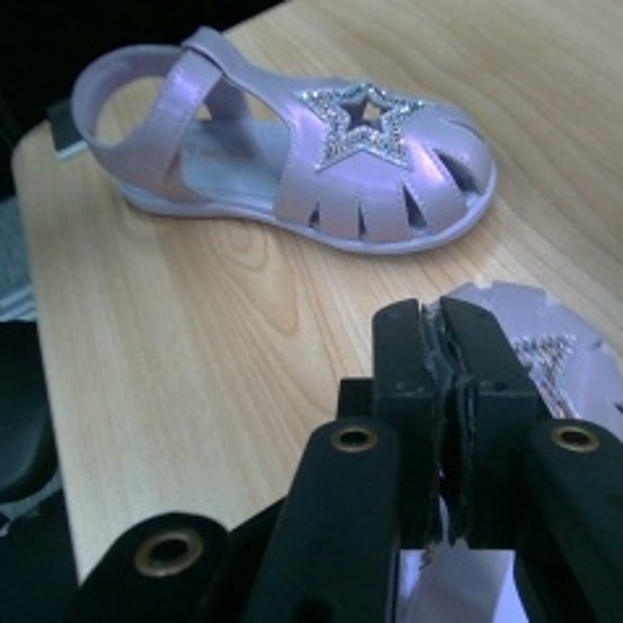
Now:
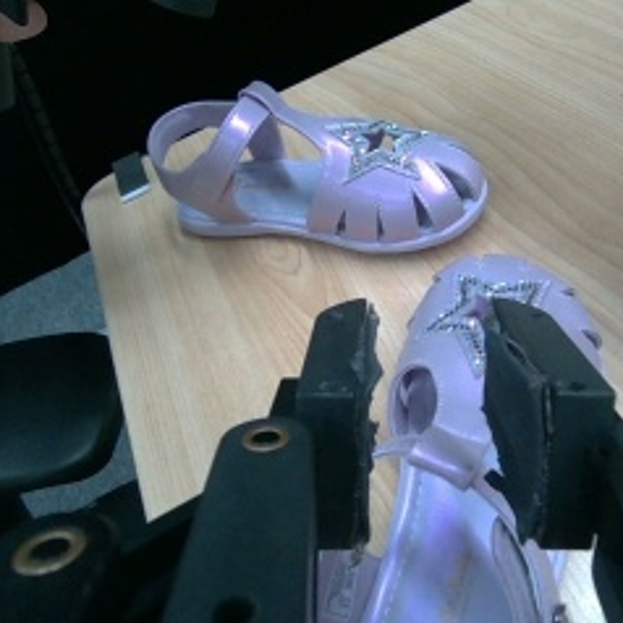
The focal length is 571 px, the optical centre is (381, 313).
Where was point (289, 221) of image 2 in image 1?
[252, 204]
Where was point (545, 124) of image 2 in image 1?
[567, 83]
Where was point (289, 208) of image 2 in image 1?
[253, 186]
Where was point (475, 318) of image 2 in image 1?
hidden
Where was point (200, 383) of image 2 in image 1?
[146, 411]
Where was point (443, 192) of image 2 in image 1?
[442, 187]
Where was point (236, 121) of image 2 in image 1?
[181, 82]
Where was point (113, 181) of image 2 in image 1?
[48, 132]
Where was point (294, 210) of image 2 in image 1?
[259, 190]
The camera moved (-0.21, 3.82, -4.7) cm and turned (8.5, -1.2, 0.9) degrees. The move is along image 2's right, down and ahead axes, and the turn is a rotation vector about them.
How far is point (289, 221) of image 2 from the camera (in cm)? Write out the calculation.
Same point in image 1: (252, 204)
Lens distortion: small
Without the rotation = (252, 204) rotated by (-8.5, 1.2, -0.9) degrees = (266, 292)
Disparity in y = 292 - 221 = 71 px
Pixels from centre = 292 - 313 = -21 px
Depth = (focal length × move down - pixels from centre × move ahead) / disparity = (571 × 3.82 - (-21) × (-4.7)) / 71 = (2181.22 - 98.7) / 71 = 2082.52 / 71 = 29.3 cm
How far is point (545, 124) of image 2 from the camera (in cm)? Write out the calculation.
Same point in image 1: (567, 83)
Lens distortion: small
Without the rotation = (567, 83) rotated by (-8.5, 1.2, -0.9) degrees = (568, 173)
Disparity in y = 173 - 124 = 49 px
Pixels from centre = 173 - 313 = -140 px
Depth = (focal length × move down - pixels from centre × move ahead) / disparity = (571 × 3.82 - (-140) × (-4.7)) / 49 = (2181.22 - 658) / 49 = 1523.22 / 49 = 31.1 cm
